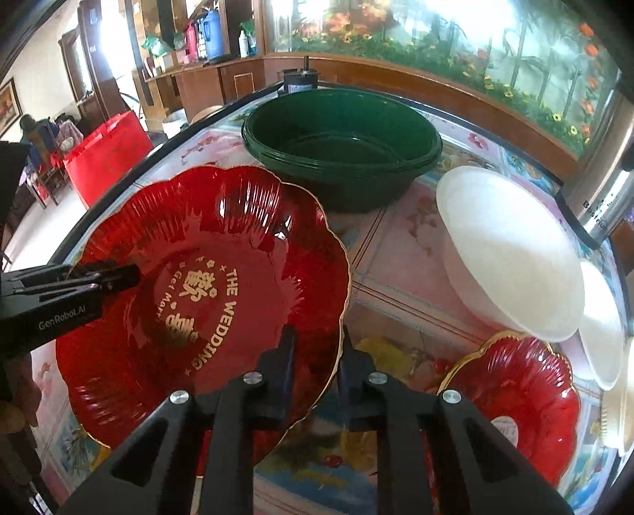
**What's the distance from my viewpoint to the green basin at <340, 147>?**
approx. 254 millimeters

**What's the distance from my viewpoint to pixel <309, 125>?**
approx. 248 millimeters

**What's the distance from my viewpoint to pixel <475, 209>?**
approx. 165 millimeters

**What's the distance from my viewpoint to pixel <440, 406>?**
approx. 62 millimeters

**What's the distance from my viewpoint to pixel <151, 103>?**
approx. 1342 millimeters

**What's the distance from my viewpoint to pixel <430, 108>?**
approx. 351 millimeters

